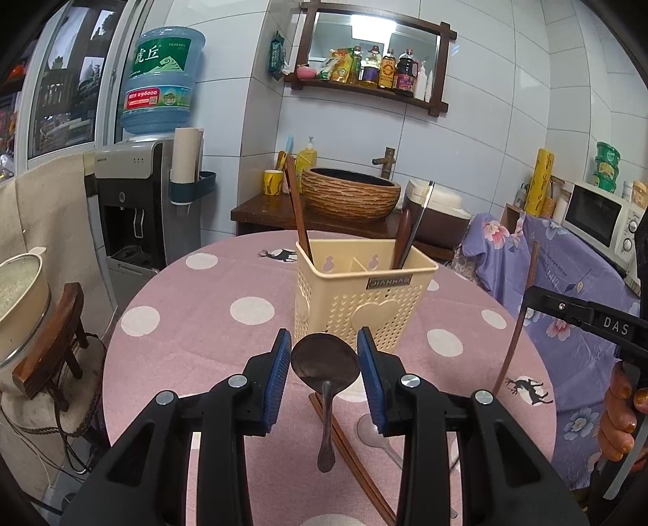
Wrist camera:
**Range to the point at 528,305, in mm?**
Looks like 155 mm.

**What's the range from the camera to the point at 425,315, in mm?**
430 mm.

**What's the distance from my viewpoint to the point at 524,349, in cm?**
Somewhere near 36.3 cm.

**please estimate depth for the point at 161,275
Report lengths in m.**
It's roughly 0.405 m from the lens.

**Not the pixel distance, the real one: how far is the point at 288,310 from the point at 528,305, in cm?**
33.1 cm or so.

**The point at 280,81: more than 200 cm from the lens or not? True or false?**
false

